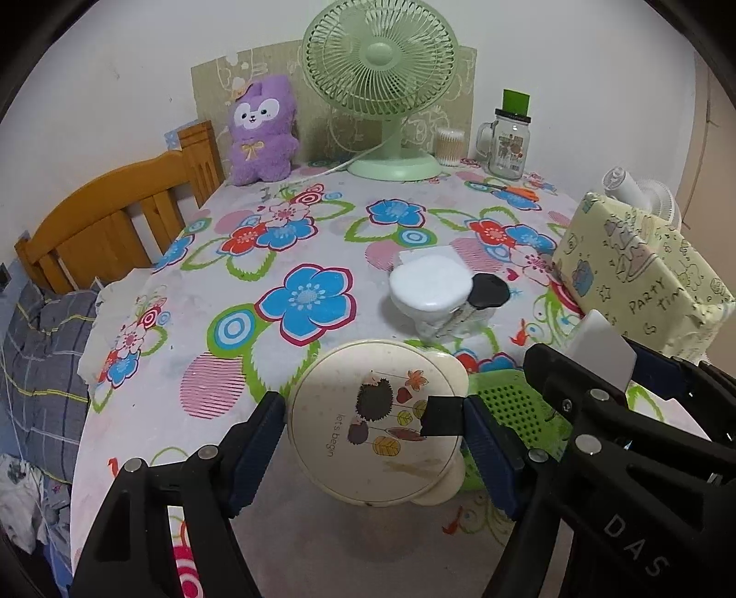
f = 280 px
[INFO] larger camera distance point (497,158) or point (140,423): point (497,158)
[INFO] true distance point (497,158) to point (140,423): 25.1 inches
[INFO] point (173,318) range from camera: 8.7 inches
[INFO] point (265,485) depth from viewpoint: 5.2 inches
[INFO] camera depth of point (456,321): 6.9 inches
[INFO] point (408,383) depth value: 4.7 inches
[INFO] depth at point (225,99): 15.1 inches
